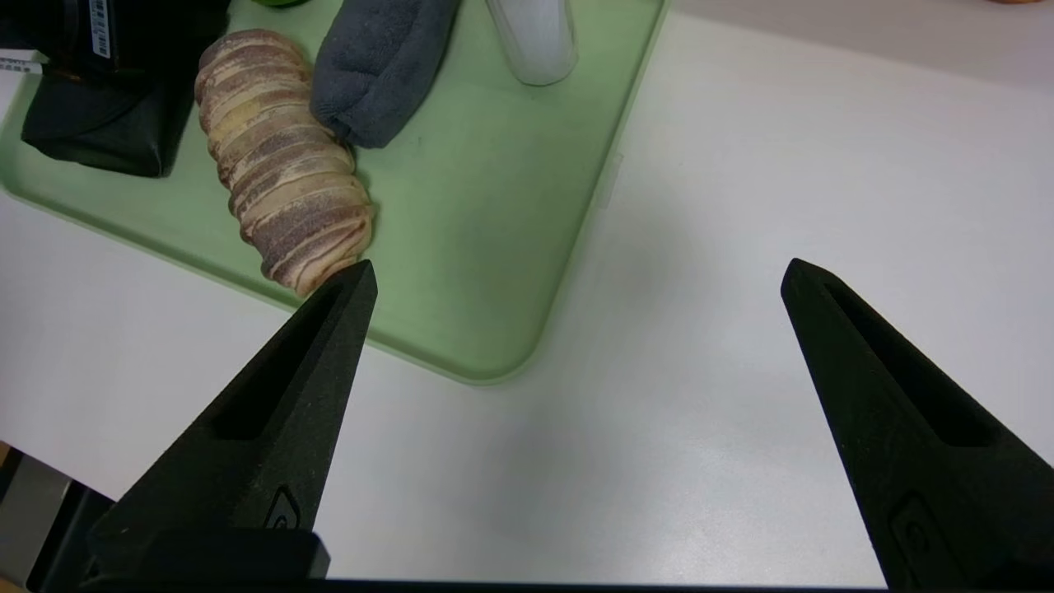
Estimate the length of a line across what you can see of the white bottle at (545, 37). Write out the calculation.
Real span: about 3.6 cm
Opposite edges: (503, 44), (573, 34)
Apparent span = sqrt((573 - 503)^2 + (44 - 34)^2) = 71 px
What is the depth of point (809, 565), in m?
0.243
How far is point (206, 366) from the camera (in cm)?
30.9
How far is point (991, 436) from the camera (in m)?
0.073
